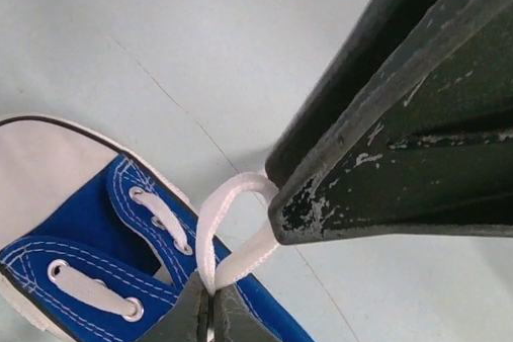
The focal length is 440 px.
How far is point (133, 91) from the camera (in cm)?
25.4
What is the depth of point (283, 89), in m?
0.287
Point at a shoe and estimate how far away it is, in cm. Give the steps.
Pixel: (78, 225)
Edge pixels: (5, 297), (130, 152)
Size in the image = sqrt((130 - 5)^2 + (297 - 152)^2) = 191 px
Real size: about 8.5 cm
Distance = focal length * real size / size in the image = 440 * 8.5 / 191 = 19.6 cm
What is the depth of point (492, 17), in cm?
6.7
